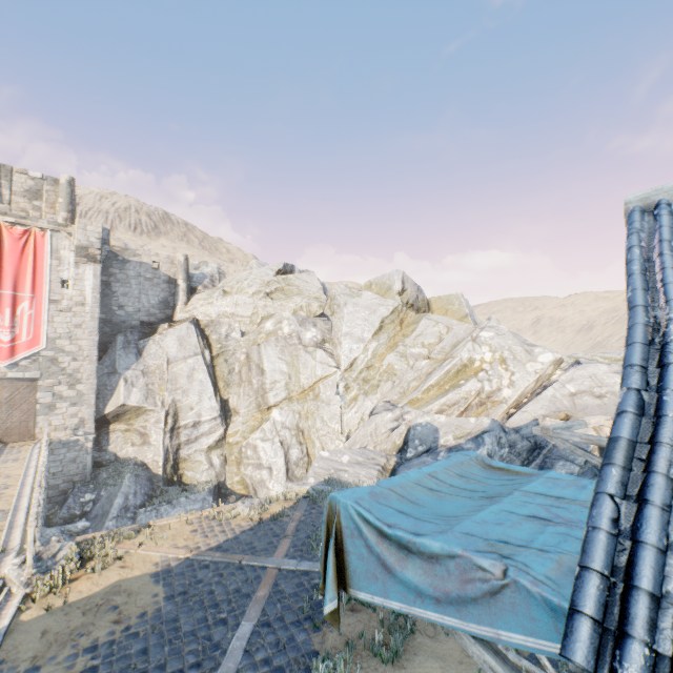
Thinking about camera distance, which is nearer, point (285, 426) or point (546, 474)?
point (546, 474)

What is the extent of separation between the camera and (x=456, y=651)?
221 inches

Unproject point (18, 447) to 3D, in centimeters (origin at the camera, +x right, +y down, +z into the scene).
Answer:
(-1842, 642, 1948)

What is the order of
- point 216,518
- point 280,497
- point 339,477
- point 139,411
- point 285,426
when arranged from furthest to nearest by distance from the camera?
1. point 139,411
2. point 285,426
3. point 339,477
4. point 280,497
5. point 216,518

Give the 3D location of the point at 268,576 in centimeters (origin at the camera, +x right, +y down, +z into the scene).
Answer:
(-153, 543, 761)

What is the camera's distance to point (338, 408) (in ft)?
73.0

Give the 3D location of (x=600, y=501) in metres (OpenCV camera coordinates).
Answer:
(1.46, 0.91, 1.86)

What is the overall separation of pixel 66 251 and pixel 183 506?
1865 centimetres

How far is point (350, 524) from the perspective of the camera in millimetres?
4055

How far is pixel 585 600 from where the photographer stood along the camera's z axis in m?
1.63

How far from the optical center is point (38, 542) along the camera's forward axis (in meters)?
8.86

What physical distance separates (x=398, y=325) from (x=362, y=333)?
3.18 metres

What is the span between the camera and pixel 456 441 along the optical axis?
14.6 m

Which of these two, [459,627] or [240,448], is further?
[240,448]

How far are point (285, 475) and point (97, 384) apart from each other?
15900 millimetres

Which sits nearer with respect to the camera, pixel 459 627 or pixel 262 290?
pixel 459 627

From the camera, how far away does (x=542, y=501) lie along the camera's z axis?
4.05 metres

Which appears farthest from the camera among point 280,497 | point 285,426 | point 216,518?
point 285,426

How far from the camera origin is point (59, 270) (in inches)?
886

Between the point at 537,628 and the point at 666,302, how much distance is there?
102 inches

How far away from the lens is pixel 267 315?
28.9 metres

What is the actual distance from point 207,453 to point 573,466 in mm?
21774

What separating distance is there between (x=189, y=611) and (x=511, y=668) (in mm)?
6293
